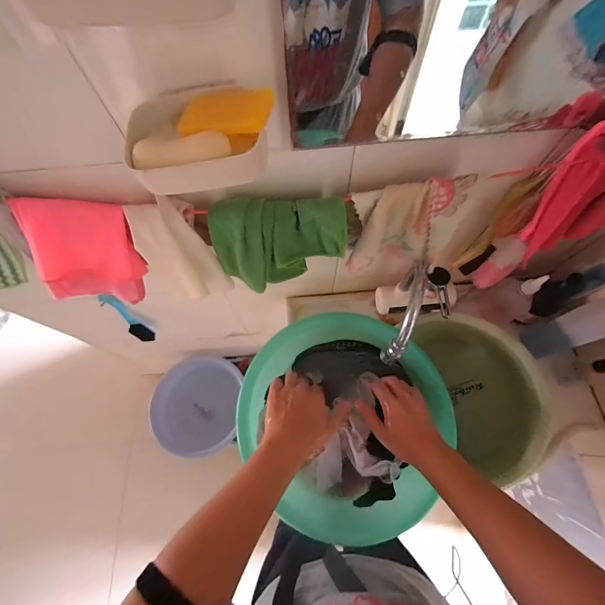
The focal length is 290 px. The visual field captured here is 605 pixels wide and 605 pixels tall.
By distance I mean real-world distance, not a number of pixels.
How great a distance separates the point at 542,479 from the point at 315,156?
3.038 ft

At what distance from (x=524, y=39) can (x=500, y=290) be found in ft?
1.826

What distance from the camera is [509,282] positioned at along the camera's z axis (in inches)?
22.58

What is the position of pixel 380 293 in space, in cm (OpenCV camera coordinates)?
(16.3, -1.9, 61.4)

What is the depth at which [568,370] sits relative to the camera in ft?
1.943

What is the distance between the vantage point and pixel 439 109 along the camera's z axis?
149.9 centimetres

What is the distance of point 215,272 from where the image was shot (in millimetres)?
422

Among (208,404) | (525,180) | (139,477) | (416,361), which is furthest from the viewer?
(139,477)

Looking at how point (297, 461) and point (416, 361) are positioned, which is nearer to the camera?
point (297, 461)

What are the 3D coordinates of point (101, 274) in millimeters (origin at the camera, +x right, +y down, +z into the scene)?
(-270, -37, 388)

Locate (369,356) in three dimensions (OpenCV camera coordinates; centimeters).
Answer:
(13.9, 11.4, 60.8)

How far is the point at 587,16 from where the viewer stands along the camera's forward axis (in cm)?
44.1

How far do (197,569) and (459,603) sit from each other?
0.614 meters

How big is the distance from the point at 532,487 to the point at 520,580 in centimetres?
63.8

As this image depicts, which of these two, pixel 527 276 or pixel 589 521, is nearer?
pixel 527 276

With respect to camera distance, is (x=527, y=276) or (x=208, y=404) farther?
(x=208, y=404)

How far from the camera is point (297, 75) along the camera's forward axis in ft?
2.219

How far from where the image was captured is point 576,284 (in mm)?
534

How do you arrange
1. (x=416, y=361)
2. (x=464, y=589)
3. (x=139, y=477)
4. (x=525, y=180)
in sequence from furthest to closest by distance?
(x=139, y=477), (x=464, y=589), (x=416, y=361), (x=525, y=180)

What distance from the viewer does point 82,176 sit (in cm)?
36.4

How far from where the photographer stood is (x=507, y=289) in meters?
0.585

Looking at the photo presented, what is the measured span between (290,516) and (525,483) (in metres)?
0.734

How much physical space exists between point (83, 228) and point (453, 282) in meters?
0.628
